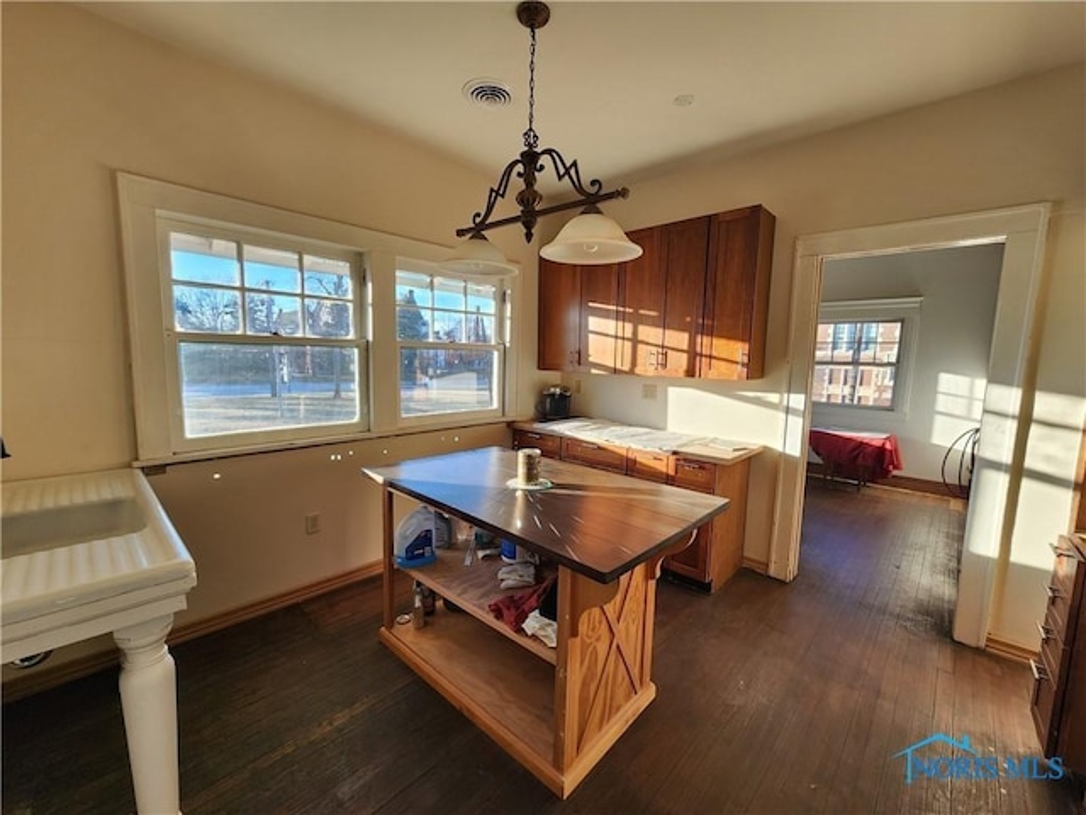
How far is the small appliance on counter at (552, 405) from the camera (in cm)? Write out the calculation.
Edge pixels: (554, 385), (554, 420)
True size ≈ 30.2 cm
Size in the image = 420 - 385 = 35 px
Focal length ≈ 460 px
Distance from the camera = focal length · true size / size in the image = 460 · 30.2 / 35 = 396.9 cm
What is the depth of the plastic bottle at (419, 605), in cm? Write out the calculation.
Edge pixels: (419, 583), (417, 629)
True size ≈ 22.8 cm
Size in the image = √((419 - 417)² + (629 - 583)²) = 46 px
Distance from the camera = focal length · true size / size in the image = 460 · 22.8 / 46 = 228.0 cm
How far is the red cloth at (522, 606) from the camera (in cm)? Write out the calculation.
Edge pixels: (553, 573), (506, 626)
True size ≈ 27.0 cm
Size in the image = √((553 - 506)² + (626 - 573)²) = 71 px
Distance from the camera = focal length · true size / size in the image = 460 · 27.0 / 71 = 174.9 cm
